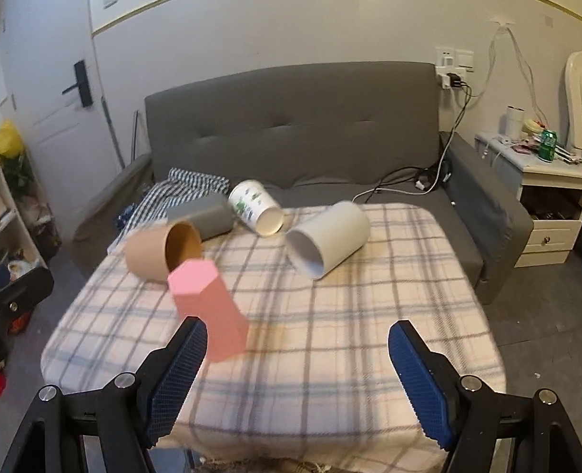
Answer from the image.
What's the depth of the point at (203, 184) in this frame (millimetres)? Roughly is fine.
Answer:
I'd say 1098 millimetres.
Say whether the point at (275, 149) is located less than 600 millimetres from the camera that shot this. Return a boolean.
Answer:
False
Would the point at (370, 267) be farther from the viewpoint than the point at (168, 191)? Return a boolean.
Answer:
False
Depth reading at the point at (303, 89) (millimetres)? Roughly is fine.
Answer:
It's 941 millimetres away.
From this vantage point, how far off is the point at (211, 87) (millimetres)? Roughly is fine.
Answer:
The camera is 979 millimetres from the point at (211, 87).
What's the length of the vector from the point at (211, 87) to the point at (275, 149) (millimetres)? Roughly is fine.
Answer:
It's about 350 millimetres.
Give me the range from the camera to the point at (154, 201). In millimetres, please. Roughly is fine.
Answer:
969 millimetres, roughly.
